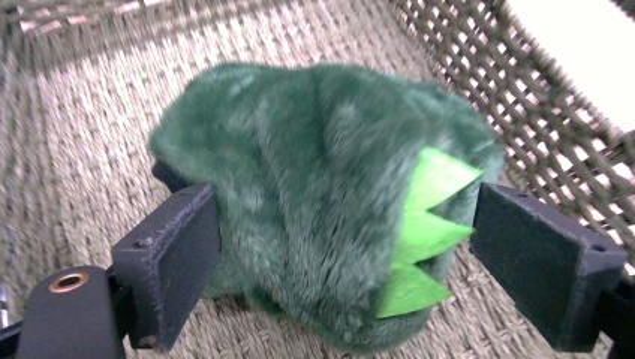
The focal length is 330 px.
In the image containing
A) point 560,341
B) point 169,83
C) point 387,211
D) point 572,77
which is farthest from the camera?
point 169,83

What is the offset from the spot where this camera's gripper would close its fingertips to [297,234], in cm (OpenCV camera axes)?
(-1.6, 1.0, -0.6)

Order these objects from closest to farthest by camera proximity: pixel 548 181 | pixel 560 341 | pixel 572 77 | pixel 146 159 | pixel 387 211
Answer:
pixel 560 341, pixel 387 211, pixel 572 77, pixel 548 181, pixel 146 159

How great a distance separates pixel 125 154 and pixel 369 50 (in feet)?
0.582

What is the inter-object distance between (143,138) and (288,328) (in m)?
0.144

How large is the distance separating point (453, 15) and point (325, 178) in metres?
0.155

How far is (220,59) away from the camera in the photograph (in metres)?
0.227

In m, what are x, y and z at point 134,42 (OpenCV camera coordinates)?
(-0.130, -0.097, 0.229)

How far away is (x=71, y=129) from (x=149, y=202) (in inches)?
2.94

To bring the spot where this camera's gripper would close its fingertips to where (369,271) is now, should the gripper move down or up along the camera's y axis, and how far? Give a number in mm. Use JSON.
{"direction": "down", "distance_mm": 20}

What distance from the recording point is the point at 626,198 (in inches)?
5.65

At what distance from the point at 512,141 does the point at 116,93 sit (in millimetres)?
252

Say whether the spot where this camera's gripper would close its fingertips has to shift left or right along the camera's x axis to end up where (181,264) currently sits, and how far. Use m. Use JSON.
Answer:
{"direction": "left", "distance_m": 0.041}

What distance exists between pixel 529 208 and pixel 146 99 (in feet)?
0.727

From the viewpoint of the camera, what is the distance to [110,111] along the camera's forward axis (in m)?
0.209

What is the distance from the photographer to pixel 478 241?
96mm

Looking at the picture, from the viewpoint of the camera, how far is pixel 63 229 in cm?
18.2

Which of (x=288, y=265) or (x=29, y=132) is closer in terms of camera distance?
(x=288, y=265)

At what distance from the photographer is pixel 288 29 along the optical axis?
238 millimetres

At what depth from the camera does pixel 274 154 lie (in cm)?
11.2

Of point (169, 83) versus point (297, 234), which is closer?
point (297, 234)

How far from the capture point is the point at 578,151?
0.508ft

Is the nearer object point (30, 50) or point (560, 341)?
point (560, 341)

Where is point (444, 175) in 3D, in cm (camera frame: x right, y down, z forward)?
(3.7, -0.1, 9.6)

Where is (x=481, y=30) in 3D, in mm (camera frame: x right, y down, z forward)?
(92, -84, 181)

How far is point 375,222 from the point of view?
0.097m

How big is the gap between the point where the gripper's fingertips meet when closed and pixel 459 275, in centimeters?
10.7
